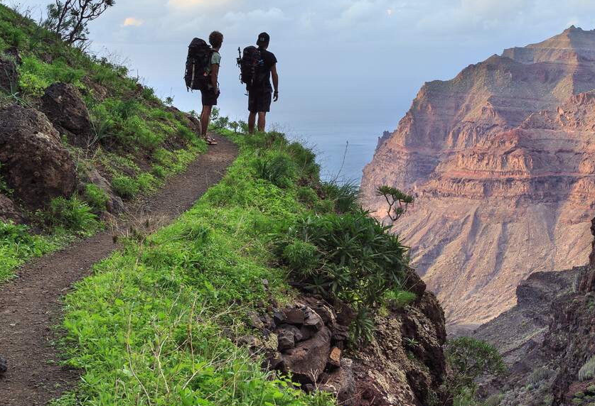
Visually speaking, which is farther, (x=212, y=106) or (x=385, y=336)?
(x=212, y=106)

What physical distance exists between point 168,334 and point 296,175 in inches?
244

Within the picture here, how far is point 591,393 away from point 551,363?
25.3 feet

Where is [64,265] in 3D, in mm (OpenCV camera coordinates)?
(-2084, 567, 7378)

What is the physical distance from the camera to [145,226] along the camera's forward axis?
8.15 metres

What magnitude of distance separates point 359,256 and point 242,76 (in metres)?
8.57

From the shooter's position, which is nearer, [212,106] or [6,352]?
[6,352]

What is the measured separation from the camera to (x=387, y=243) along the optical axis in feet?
24.1

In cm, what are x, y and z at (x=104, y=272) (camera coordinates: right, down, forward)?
(-154, 57, 658)

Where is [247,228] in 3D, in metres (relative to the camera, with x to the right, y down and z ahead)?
(-0.46, 0.25, 7.61)

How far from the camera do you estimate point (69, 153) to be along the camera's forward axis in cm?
954

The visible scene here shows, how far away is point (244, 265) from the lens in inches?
251

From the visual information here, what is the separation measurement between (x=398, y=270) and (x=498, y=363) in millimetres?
10695

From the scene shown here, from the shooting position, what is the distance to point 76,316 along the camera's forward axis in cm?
550

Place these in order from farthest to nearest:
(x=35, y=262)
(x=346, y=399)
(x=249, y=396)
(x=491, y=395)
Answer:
1. (x=491, y=395)
2. (x=35, y=262)
3. (x=346, y=399)
4. (x=249, y=396)

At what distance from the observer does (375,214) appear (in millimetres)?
9730

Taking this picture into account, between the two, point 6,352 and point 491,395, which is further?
point 491,395

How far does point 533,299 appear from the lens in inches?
2239

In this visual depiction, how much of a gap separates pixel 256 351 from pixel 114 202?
5.17m

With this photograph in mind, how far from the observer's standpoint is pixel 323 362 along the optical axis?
5.75 meters

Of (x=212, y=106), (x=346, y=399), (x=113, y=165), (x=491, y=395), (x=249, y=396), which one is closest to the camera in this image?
(x=249, y=396)

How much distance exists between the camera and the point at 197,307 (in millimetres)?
5685

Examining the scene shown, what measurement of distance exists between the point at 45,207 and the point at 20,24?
9.81m
